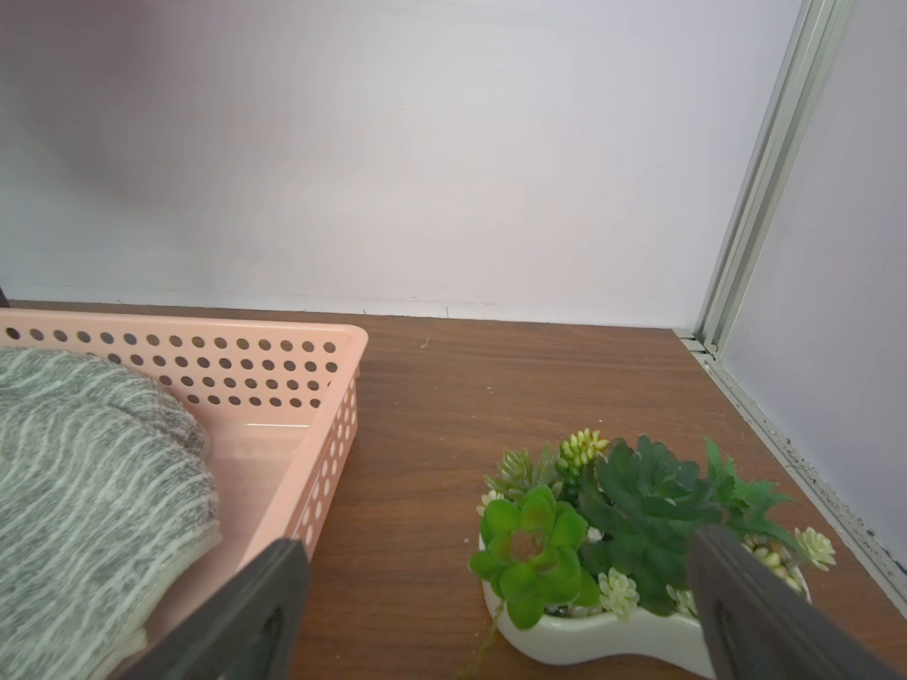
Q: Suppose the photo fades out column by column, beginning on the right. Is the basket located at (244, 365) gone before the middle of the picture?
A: no
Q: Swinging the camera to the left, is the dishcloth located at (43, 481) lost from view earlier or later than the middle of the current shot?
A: later
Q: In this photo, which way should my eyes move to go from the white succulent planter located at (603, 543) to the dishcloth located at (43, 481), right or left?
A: left
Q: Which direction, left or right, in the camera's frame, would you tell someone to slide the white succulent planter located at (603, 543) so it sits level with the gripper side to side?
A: left
